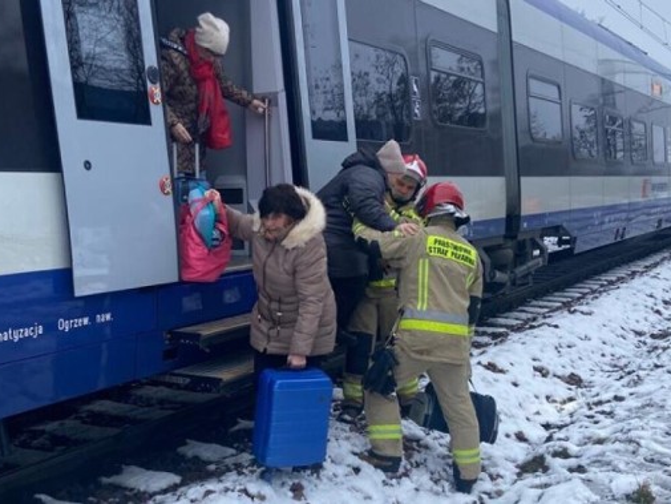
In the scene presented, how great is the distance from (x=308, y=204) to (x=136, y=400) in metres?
2.12

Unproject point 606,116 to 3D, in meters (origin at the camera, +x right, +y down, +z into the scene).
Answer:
(4.04, -2.02, 12.82)

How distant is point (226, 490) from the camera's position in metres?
4.24

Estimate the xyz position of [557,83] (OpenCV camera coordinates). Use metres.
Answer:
(2.79, -2.13, 10.78)

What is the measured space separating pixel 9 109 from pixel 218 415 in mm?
2519

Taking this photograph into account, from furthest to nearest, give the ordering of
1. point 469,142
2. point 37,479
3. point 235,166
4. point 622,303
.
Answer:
point 622,303
point 469,142
point 235,166
point 37,479

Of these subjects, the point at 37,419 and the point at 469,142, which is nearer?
the point at 37,419

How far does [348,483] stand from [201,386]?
972mm

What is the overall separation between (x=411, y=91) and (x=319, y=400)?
12.1 feet

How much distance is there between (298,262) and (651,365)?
14.5 ft

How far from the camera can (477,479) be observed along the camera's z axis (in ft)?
15.9

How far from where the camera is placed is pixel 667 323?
398 inches

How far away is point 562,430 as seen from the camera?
5.95m

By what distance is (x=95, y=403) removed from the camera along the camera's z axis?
18.7ft

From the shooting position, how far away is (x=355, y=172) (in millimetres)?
5178

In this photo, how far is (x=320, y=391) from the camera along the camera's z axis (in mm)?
4446

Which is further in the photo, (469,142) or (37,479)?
(469,142)

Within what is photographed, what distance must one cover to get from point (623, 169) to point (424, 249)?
32.9 ft

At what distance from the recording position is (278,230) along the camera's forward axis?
449 centimetres

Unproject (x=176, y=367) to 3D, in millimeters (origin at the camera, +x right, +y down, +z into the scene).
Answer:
(-911, 661, 4802)

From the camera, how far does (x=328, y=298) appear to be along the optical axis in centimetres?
462

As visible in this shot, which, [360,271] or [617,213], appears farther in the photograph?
[617,213]

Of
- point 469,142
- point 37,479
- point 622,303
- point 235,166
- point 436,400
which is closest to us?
point 37,479
